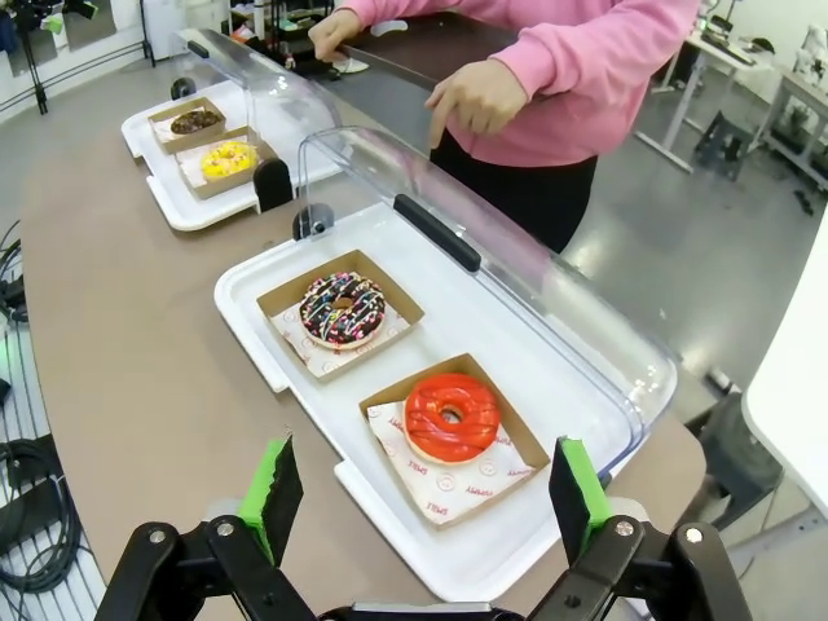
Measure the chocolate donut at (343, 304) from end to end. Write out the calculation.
Physical size ~ 9.0 cm
Edge pixels: (306, 292), (377, 328)
Size in pixels = sqrt((377 - 306)**2 + (328 - 292)**2) = 80 px
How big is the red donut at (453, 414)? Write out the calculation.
Physical size ~ 9.0 cm
Edge pixels: (405, 419), (500, 419)
Size in pixels = 500 - 405 = 95 px
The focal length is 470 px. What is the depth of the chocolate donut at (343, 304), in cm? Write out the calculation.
Distance from the camera = focal length * physical size / size in pixels = 470 * 9.0 / 80 = 52.9 cm
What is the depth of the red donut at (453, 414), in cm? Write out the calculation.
Distance from the camera = focal length * physical size / size in pixels = 470 * 9.0 / 95 = 44.5 cm
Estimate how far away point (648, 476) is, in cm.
44.2
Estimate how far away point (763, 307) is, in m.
1.973
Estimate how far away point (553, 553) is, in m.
0.386
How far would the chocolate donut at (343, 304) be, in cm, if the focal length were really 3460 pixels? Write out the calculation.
Distance from the camera = focal length * physical size / size in pixels = 3460 * 9.0 / 80 = 389.2 cm
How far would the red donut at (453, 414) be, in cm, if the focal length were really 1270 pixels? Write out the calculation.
Distance from the camera = focal length * physical size / size in pixels = 1270 * 9.0 / 95 = 120.3 cm
